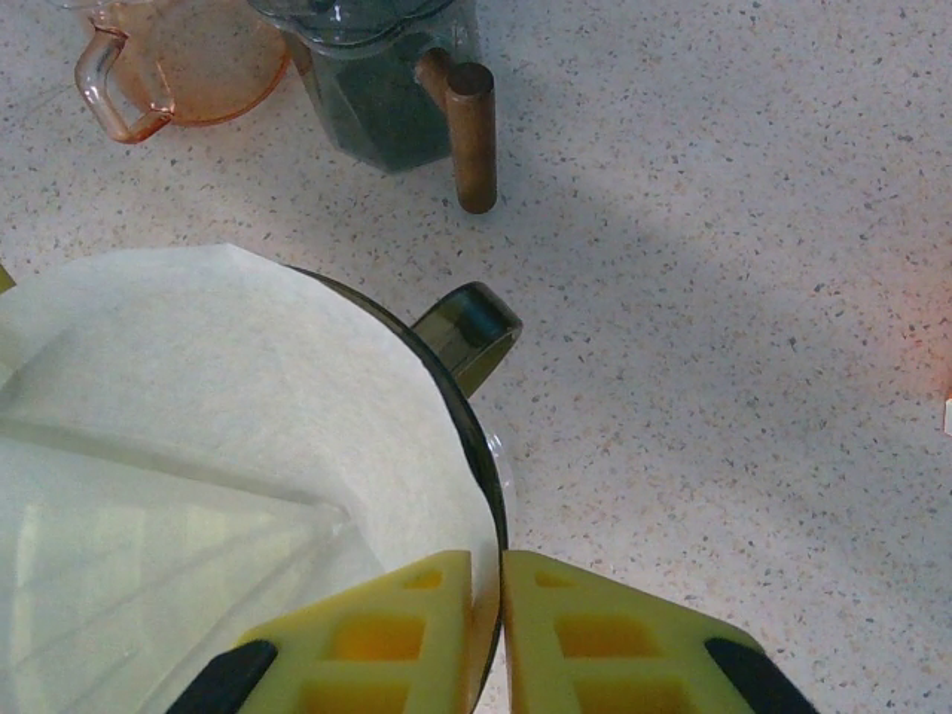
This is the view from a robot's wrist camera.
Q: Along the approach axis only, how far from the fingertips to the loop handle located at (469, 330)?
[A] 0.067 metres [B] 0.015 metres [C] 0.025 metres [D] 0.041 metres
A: D
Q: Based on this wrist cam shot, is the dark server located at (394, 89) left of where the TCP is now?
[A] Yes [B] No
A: A
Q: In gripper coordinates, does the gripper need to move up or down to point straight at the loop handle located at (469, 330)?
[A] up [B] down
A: A
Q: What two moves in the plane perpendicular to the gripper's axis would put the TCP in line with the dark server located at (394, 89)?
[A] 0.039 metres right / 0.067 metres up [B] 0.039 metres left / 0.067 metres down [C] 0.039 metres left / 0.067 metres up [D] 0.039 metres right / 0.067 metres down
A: C
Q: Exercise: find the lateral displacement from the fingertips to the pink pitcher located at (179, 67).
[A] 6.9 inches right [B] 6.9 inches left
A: B
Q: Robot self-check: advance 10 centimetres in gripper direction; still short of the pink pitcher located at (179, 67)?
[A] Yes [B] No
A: A
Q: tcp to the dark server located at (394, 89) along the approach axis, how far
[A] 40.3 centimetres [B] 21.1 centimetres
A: B
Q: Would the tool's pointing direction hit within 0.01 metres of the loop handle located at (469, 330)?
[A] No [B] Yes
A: A
